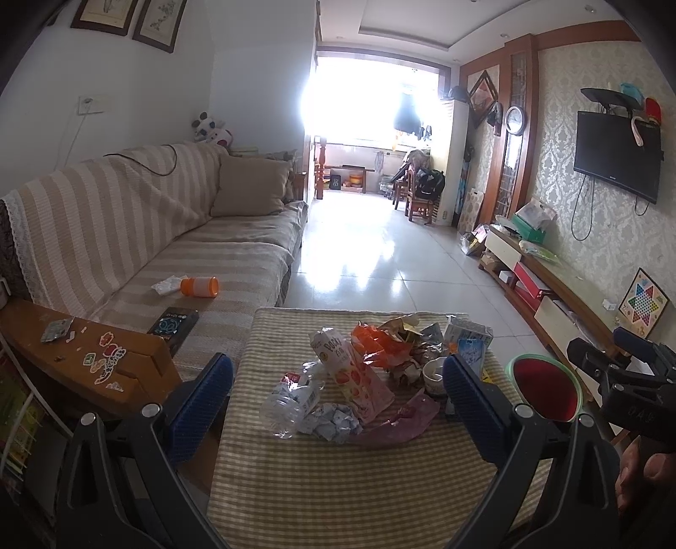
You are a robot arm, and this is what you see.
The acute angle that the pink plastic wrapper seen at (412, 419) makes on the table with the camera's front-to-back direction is 56 degrees.
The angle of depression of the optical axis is 27 degrees.
